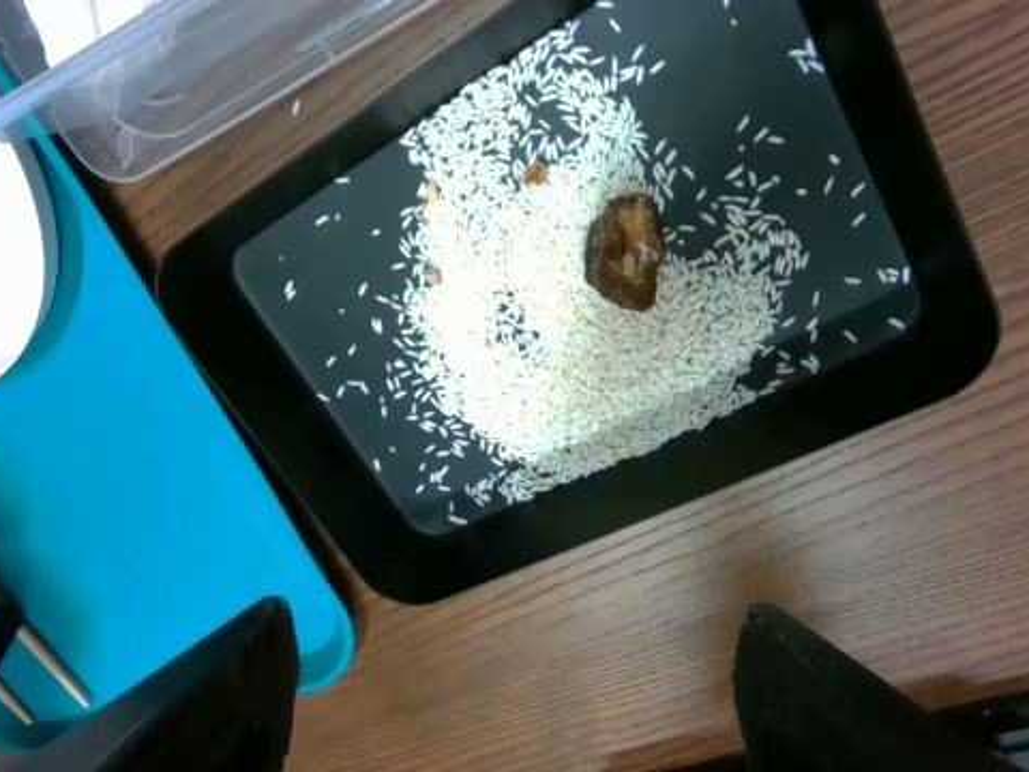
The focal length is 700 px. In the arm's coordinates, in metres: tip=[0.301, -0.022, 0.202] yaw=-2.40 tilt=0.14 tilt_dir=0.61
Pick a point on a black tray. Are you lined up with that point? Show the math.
Black tray: pixel (421, 558)
Going straight down, the gripper lands at: (584, 273)
Offset right in the image ≈ -0.073 m
Offset up in the image ≈ -0.145 m
Image right, in the arm's axes = (cos(yaw), sin(yaw)) = (cos(-2.40), sin(-2.40)) = (-0.737, -0.675)
Image up, in the arm's axes = (-sin(yaw), cos(yaw)) = (0.675, -0.737)
Move = offset right * image right + offset up * image up = -0.073 * (-0.737, -0.675) + (-0.145) * (0.675, -0.737) = (-0.044, 0.156) m
Target = tip + move = (0.301, -0.022) + (-0.044, 0.156) = (0.257, 0.134) m
Distance to move = sqrt((-0.044)^2 + 0.156^2) = 0.162 m
Lined up (within 0.02 m)? 0.162 >= 0.02, so no
